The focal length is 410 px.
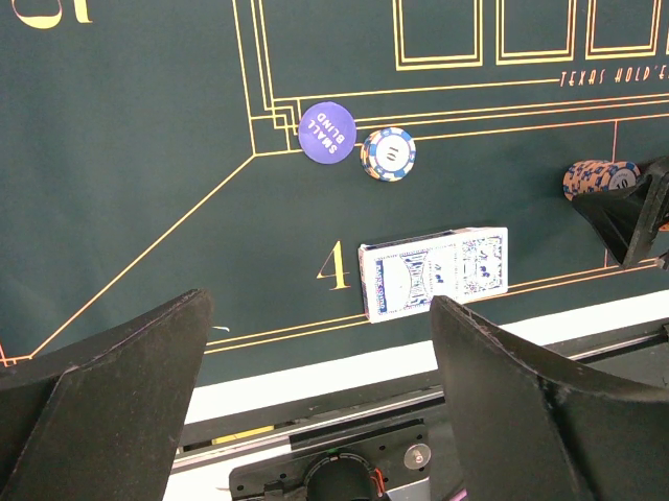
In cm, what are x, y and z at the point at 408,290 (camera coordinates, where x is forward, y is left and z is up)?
(36.1, -6.7, -3.1)

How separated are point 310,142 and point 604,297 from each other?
1.177ft

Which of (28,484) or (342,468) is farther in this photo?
(342,468)

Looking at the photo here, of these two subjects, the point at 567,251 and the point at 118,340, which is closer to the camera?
the point at 118,340

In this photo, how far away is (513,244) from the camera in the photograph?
0.397 m

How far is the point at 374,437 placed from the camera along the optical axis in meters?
0.405

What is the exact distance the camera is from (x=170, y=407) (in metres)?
0.116

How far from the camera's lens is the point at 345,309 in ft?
1.218

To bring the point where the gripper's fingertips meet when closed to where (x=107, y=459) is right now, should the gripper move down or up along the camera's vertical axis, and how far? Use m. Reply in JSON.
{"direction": "down", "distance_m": 0.025}

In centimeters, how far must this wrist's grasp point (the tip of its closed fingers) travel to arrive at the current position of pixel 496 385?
7.3

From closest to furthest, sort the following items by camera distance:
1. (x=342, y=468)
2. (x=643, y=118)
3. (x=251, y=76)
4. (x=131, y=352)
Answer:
(x=131, y=352) < (x=251, y=76) < (x=342, y=468) < (x=643, y=118)

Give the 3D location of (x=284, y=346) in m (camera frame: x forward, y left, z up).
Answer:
(0.366, 0.042, -0.081)

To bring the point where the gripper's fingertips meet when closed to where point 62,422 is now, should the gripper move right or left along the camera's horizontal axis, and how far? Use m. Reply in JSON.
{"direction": "left", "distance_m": 0.042}

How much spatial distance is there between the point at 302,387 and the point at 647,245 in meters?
0.306

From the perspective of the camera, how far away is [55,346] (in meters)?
0.320

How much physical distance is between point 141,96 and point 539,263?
1.262ft

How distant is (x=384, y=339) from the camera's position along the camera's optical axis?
38.8cm

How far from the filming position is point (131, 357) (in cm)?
9.3

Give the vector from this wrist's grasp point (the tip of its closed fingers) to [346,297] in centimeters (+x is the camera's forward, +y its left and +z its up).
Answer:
(22.0, -1.8, -2.1)

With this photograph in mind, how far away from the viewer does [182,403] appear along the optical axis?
12.4 cm

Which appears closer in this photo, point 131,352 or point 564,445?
point 564,445

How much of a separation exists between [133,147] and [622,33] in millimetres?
437

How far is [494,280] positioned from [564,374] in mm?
320

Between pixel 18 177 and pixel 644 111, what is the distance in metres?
0.546

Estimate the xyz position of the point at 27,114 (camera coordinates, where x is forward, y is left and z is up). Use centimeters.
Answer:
(28.1, 21.1, 9.8)

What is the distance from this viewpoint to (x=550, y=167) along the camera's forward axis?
0.387 metres

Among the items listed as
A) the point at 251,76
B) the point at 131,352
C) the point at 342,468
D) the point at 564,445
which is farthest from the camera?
the point at 342,468
